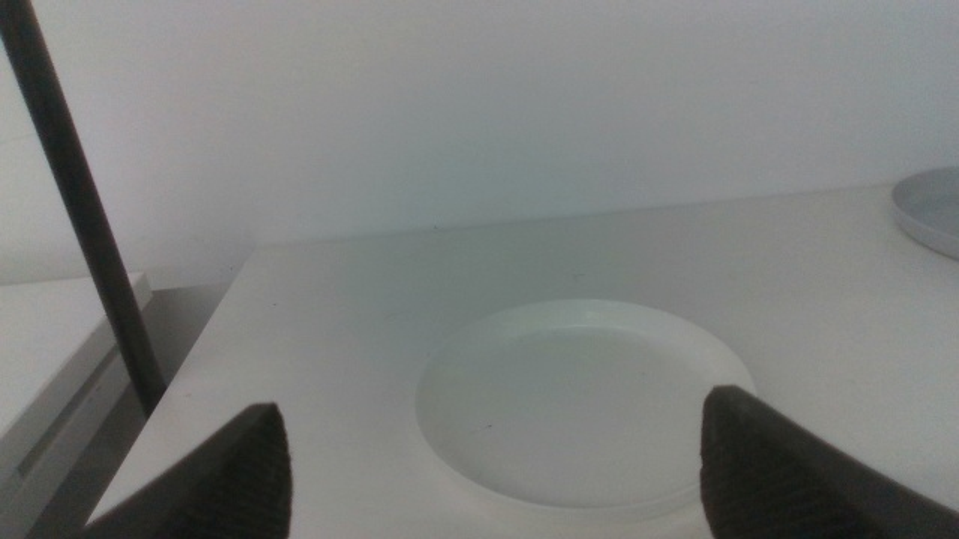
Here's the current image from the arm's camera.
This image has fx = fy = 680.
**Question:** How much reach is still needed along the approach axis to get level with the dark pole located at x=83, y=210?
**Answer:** 11.6 inches

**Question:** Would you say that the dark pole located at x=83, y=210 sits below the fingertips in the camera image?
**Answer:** no

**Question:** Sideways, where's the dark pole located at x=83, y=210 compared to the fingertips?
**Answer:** 9.4 inches left

